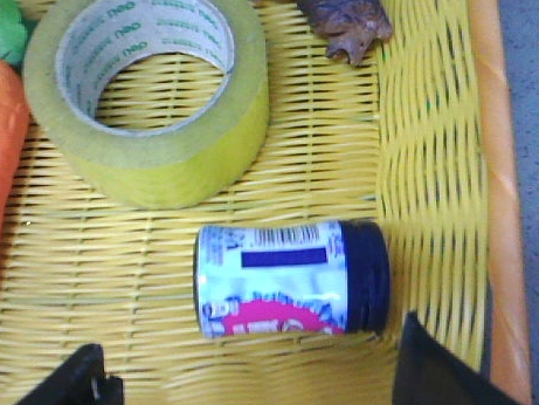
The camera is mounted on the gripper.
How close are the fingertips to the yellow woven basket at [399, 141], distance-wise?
Something like 19.7 cm.
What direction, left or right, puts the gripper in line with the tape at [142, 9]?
It's left for the tape at [142, 9].
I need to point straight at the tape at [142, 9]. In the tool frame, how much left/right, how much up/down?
Move the gripper 5.5 cm left and 6.9 cm up.
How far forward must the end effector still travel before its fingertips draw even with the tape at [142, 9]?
20.8 cm along the approach axis.
